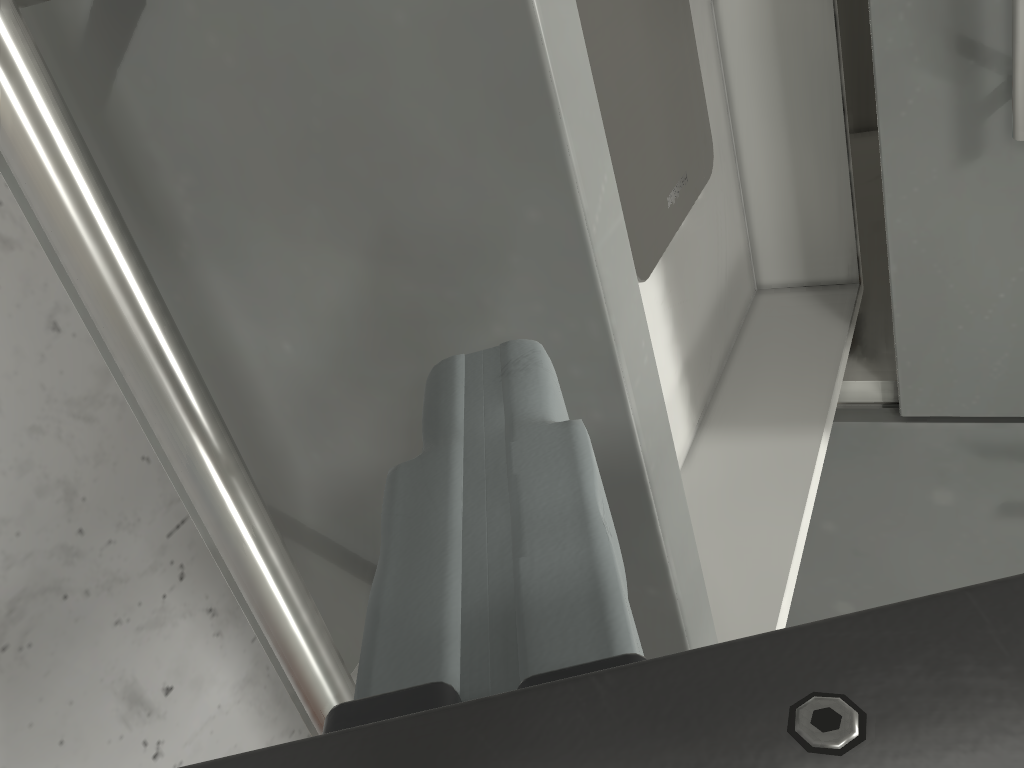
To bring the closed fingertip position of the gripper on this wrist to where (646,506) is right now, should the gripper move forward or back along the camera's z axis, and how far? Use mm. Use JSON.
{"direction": "forward", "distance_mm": 33}

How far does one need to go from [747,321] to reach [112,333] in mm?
578

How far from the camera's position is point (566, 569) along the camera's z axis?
94mm

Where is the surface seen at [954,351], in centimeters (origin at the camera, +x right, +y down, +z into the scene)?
(27.3, -2.0, 55.8)

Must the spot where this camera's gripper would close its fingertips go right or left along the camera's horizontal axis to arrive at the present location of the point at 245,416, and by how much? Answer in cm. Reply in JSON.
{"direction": "left", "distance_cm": 6.3}

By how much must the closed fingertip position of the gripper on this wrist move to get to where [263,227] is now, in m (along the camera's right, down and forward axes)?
(-0.049, -0.035, 0.033)

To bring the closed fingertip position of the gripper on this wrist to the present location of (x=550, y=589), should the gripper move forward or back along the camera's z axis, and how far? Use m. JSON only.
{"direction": "back", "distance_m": 0.061}

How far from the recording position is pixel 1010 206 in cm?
50.1

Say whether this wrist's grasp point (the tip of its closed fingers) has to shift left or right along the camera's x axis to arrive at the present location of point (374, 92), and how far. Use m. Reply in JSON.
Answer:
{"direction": "left", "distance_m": 0.022}

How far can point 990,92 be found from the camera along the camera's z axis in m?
0.475

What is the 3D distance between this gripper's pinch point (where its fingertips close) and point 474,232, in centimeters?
3.3

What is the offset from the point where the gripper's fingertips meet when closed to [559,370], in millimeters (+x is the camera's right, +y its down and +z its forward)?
(11, -5, 22)

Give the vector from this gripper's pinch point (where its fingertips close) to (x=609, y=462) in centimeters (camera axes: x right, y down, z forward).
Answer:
(2.2, 1.3, 3.0)

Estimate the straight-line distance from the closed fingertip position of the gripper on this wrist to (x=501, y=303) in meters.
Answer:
0.026

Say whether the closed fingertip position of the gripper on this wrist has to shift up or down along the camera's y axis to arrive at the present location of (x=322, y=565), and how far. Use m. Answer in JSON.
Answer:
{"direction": "down", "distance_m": 0.046}

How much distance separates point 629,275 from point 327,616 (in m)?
0.142

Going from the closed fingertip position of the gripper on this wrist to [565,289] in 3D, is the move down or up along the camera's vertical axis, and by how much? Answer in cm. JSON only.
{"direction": "up", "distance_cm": 2.0}

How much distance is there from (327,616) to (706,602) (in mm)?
108

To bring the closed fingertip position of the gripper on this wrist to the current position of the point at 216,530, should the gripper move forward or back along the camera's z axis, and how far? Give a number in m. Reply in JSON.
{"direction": "forward", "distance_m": 0.020}

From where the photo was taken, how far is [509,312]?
172 mm
